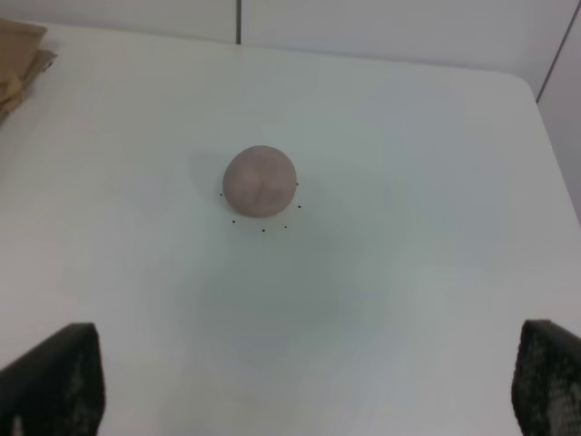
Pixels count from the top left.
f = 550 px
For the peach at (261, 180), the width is 0.06m.
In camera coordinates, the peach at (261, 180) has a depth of 0.48m.
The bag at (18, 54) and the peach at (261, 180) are 0.31m apart.
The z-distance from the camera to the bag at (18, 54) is 0.58m.
